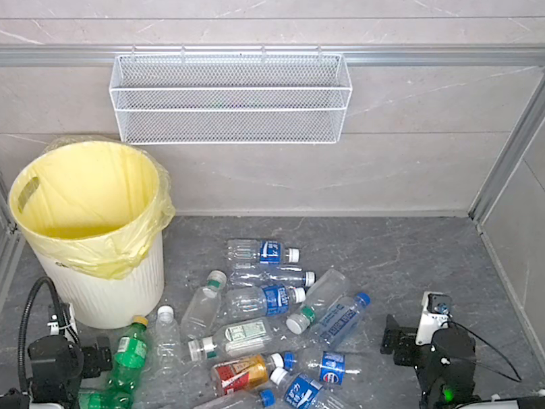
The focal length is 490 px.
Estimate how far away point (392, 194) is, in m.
1.22
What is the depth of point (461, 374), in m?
0.72
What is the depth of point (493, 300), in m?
1.08
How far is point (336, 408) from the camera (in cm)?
85.7
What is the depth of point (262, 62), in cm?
93.5
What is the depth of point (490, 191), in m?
1.20
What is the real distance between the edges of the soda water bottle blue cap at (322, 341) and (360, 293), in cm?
14.7
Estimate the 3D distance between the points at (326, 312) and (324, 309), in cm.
1.0
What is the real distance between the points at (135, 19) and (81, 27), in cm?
10.4
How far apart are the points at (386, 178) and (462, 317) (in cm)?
36.5
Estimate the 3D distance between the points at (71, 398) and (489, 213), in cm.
108.1
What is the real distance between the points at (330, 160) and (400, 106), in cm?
19.0
